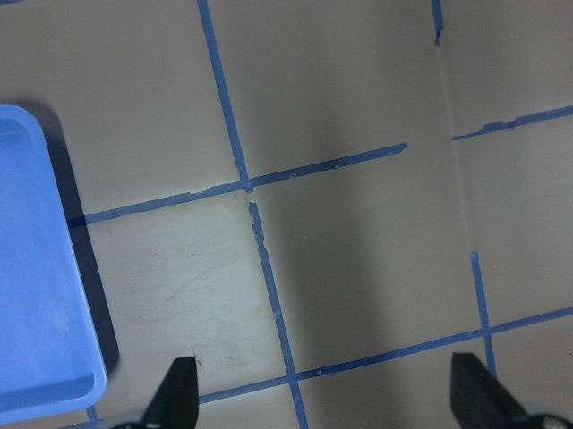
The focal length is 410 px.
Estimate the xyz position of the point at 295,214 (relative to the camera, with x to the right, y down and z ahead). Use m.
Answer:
(0.005, 0.001, 0.468)

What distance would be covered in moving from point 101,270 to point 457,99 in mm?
441

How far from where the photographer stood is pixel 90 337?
44.4cm

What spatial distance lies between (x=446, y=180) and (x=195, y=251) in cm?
29.6

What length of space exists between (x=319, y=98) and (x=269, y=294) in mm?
228

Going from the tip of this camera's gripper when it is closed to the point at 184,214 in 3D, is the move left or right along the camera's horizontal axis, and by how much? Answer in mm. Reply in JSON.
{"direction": "left", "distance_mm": 129}

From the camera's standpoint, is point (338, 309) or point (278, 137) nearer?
point (278, 137)

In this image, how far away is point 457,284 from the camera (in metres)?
0.491

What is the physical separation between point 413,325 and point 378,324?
0.139 ft

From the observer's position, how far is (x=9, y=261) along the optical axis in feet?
1.482

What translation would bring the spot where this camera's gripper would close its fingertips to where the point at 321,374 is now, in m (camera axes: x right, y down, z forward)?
(0.026, 0.134, 0.337)

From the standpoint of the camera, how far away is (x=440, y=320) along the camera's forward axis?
1.628ft

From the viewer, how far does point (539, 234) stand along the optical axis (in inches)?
19.25

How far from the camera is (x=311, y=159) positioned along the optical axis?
460 millimetres

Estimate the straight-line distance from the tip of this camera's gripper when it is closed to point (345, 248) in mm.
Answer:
321

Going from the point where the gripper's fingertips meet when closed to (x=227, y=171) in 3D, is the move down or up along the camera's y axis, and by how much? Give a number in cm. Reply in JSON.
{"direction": "up", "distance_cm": 10.6}

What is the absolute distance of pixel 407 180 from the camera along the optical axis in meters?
0.470

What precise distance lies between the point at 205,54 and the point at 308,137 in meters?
0.139

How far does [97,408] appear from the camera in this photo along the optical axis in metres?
0.487

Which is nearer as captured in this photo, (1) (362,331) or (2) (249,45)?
(2) (249,45)

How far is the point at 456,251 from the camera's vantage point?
485 mm

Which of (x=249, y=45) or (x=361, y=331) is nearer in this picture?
(x=249, y=45)

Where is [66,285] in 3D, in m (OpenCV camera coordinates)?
(-0.248, 0.080, 0.458)

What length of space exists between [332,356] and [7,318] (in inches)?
14.65

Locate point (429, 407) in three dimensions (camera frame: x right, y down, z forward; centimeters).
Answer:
(17.2, 24.0, 51.2)
